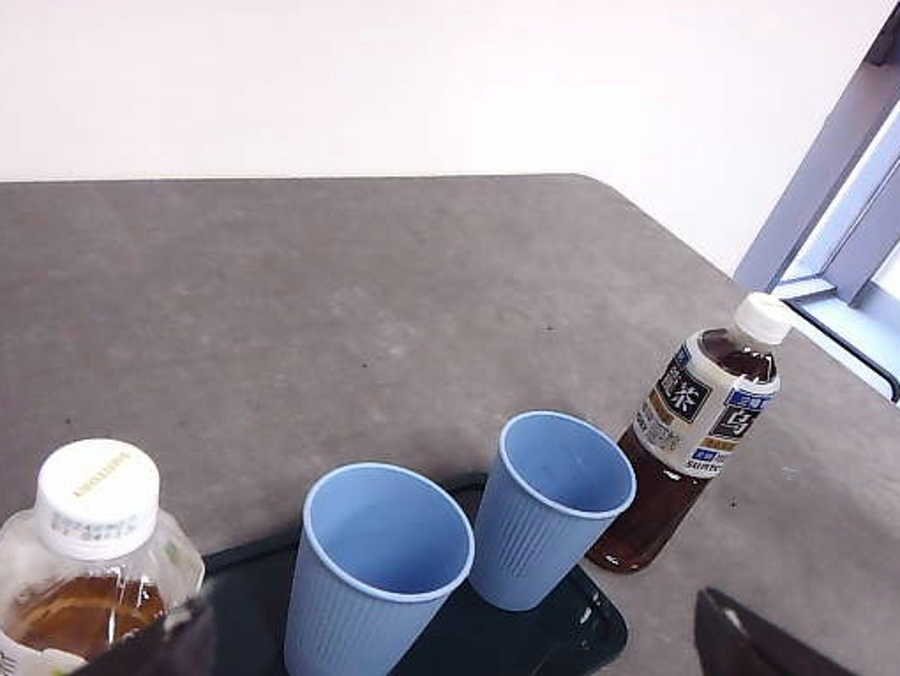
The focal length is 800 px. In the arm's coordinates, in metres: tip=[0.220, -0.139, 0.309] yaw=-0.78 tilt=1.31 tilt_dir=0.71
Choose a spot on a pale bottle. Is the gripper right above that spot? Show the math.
Pale bottle: at (83, 574)
Where the gripper would land: below the picture
Gap right in the picture ≈ -0.081 m
Gap up in the picture ≈ 0.073 m
Picture right, in the arm's axes = (cos(yaw), sin(yaw)) = (cos(-0.78), sin(-0.78)) = (0.711, -0.703)
Picture up, in the arm's axes = (-sin(yaw), cos(yaw)) = (0.703, 0.711)
Move = gap right × picture right + gap up × picture up = -0.081 × (0.711, -0.703) + 0.073 × (0.703, 0.711) = (-0.006, 0.109) m
New position = tip + move = (0.220, -0.139) + (-0.006, 0.109) = (0.214, -0.030) m
Distance to move = √((-0.006)² + 0.109²) = 0.109 m
Lined up (within 0.02 m)? 0.109 ≥ 0.02, so no
